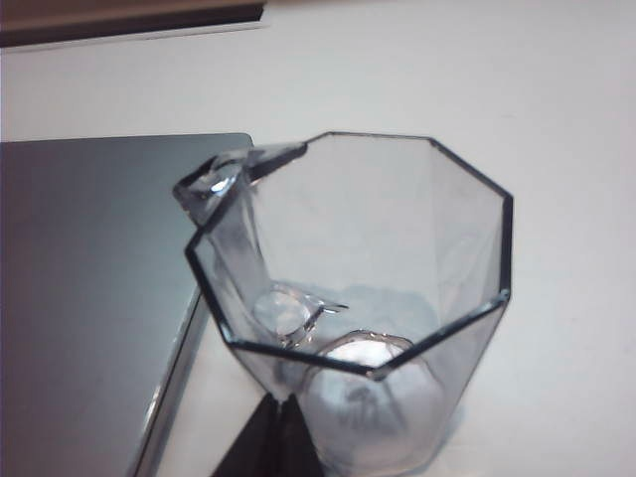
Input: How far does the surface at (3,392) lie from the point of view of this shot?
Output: 18.2 centimeters
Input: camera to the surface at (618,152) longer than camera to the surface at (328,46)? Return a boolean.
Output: false
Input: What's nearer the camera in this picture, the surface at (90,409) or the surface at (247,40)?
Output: the surface at (90,409)
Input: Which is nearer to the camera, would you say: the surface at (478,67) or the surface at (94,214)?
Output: the surface at (94,214)
